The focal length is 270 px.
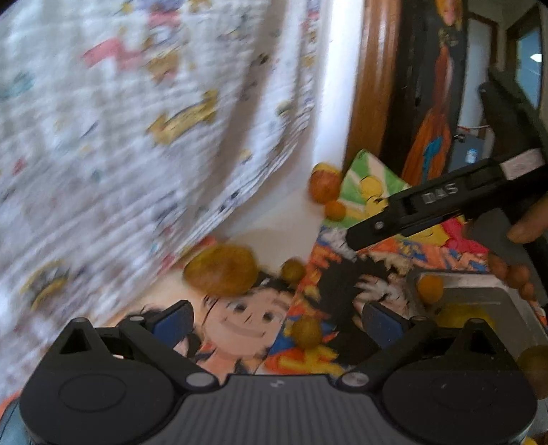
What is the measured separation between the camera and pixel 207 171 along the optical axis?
0.219 metres

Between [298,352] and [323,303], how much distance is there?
69 mm

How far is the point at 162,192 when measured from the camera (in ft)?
0.580

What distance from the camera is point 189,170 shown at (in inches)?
7.68

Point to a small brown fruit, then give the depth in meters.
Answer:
[306, 331], 0.197 meters

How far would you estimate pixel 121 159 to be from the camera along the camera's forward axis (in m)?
0.136

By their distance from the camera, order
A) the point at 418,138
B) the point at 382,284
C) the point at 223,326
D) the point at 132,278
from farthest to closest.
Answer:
the point at 418,138
the point at 382,284
the point at 223,326
the point at 132,278

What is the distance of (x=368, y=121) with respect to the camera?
0.503m

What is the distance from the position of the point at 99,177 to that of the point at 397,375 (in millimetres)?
163

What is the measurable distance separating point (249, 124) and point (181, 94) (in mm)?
130

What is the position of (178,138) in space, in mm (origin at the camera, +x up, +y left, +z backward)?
(60, 67, -173)

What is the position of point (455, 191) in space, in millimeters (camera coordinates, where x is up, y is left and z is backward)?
(20, -107, -130)

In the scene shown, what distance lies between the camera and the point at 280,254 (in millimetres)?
327

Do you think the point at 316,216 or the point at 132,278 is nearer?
the point at 132,278

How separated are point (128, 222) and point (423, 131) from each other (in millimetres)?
971

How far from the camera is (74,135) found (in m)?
0.102

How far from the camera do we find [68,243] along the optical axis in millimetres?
115

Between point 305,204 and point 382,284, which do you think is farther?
point 305,204
